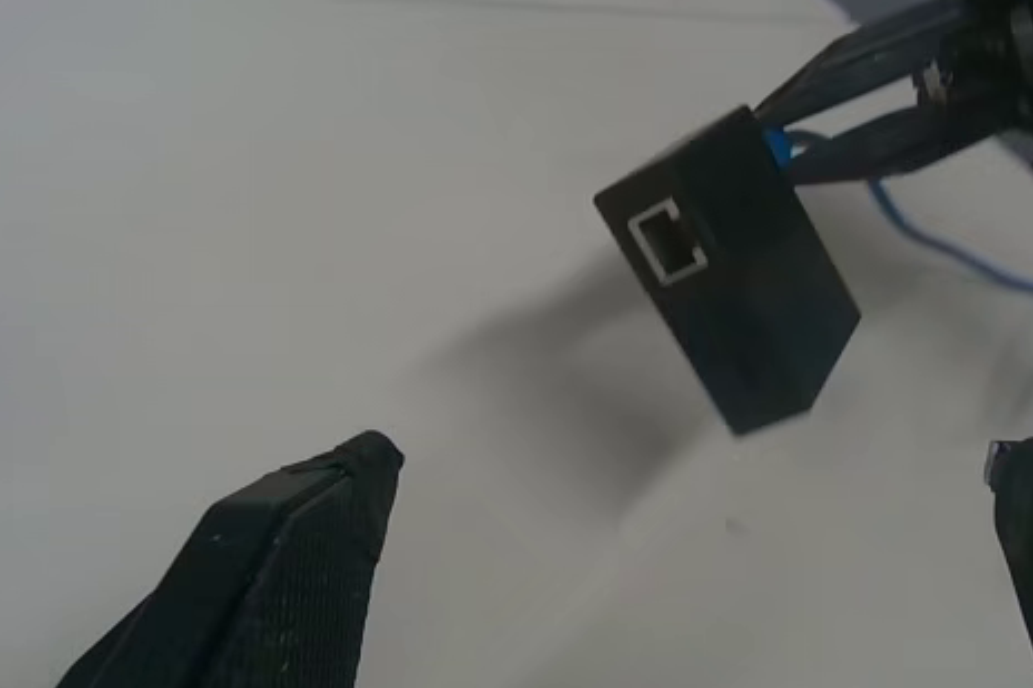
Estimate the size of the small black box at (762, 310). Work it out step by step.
Physical size: about 5.8 cm
Edge pixels: (668, 150), (814, 397)
Size in the image = sqrt((814 - 668)^2 + (397 - 150)^2) = 287 px
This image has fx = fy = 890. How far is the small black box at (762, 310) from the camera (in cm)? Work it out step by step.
Distance = focal length * physical size / size in the image = 890 * 5.8 / 287 = 18.0 cm
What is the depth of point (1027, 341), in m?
0.407
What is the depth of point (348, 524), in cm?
8.6
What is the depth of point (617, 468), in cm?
21.9
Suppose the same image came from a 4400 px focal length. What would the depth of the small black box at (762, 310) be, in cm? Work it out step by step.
Distance = focal length * physical size / size in the image = 4400 * 5.8 / 287 = 88.9 cm
